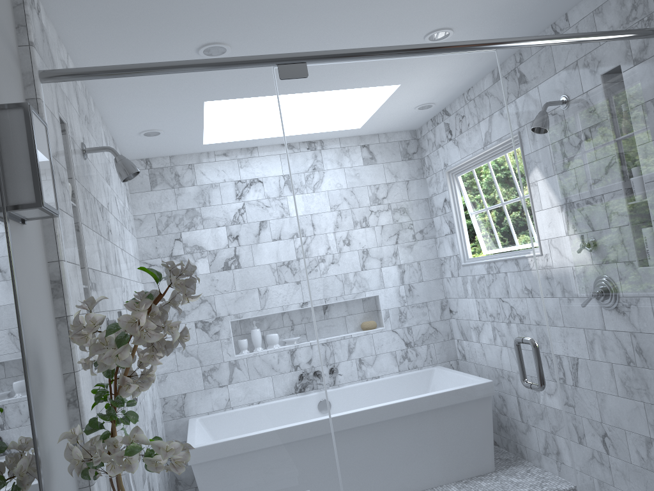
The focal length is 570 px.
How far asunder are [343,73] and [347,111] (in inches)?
32.8

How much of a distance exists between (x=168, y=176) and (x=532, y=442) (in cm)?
488

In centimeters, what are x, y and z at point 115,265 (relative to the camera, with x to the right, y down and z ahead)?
(-202, 19, 539)

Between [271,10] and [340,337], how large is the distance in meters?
4.09

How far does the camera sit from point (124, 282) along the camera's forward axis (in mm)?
5488

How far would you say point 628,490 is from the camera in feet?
13.7

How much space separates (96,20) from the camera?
2.07 meters

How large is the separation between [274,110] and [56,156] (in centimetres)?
274

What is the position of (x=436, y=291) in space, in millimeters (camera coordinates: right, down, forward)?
(1190, 496, 6151)

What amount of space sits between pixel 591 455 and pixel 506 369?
3.32 feet

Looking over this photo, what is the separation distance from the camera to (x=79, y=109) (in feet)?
19.0

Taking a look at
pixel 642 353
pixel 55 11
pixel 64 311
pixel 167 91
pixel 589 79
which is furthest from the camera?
pixel 167 91

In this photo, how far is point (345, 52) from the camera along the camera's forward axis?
192 cm

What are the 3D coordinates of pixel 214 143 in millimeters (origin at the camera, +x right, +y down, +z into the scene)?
(-1354, -1231, 6842)

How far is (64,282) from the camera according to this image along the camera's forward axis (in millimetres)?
1643

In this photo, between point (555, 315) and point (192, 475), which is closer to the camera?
point (555, 315)

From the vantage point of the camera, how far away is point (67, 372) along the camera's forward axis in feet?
5.32

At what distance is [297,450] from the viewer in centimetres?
466

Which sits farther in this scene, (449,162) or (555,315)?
(449,162)

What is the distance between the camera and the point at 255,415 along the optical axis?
5484 millimetres

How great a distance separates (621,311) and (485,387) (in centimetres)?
128

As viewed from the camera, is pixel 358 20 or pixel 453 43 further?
pixel 358 20

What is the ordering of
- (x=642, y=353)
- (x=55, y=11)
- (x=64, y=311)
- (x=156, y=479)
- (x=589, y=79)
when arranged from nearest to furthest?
(x=64, y=311) < (x=55, y=11) < (x=642, y=353) < (x=156, y=479) < (x=589, y=79)
